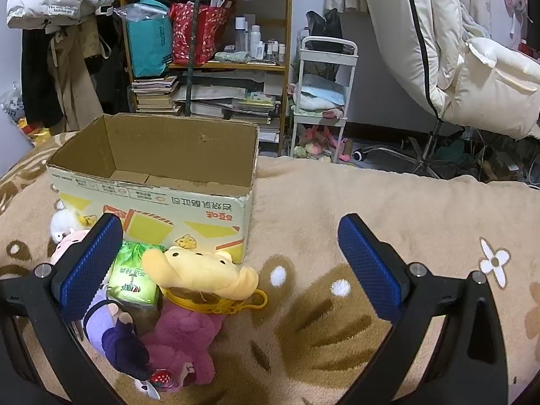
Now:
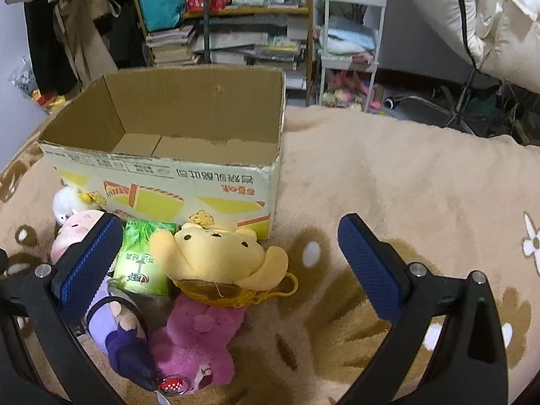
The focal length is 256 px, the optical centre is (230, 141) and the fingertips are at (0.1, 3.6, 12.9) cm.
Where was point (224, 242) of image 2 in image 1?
[206, 259]
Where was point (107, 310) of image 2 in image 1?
[104, 310]
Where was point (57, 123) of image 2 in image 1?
[64, 151]
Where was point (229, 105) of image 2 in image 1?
[210, 151]
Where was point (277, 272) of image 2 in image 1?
[250, 287]
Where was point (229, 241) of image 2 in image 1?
[210, 258]
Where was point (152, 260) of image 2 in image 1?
[144, 274]
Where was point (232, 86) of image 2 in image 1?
[214, 135]
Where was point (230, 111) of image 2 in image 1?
[211, 157]
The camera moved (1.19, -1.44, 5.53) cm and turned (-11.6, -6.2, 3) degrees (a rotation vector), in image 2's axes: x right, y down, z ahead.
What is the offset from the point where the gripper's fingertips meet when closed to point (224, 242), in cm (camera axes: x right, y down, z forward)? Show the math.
In image 1: (206, 259)
Lens distortion: too large to triangulate
Depth by eye ≈ 19.6 cm
Right of the camera ≈ -0.5 cm
Down from the camera ≈ 8.2 cm
Offset = (right, down, depth) - fingertips = (-0.5, 8.2, 19.6) - (0.1, 3.6, 12.9) = (-0.6, 4.6, 6.7) cm
Between the fingers? no
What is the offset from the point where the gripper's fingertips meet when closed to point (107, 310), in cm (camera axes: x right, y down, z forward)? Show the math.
In image 1: (104, 310)
Lens distortion: large, but it mostly cancels out here
Without the rotation = (104, 310) rotated by (11.6, 6.2, -3) degrees = (154, 243)
Disparity in y = 243 - 310 = -67 px
Pixels from centre = 243 - 141 = 102 px
Depth = (focal length · move down - pixels from centre · move ahead) / disparity = (256 · (-1.44) - 102 · 5.53) / (-67) = (-368.64 - 564.06) / (-67) = -932.7 / (-67) = 13.9 cm
Right of the camera ≈ -8.9 cm
Down from the camera ≈ 12.2 cm
Offset = (right, down, depth) - fingertips = (-8.9, 12.2, 13.9) - (0.1, 3.6, 12.9) = (-9.0, 8.6, 1.0) cm
Between the fingers? no
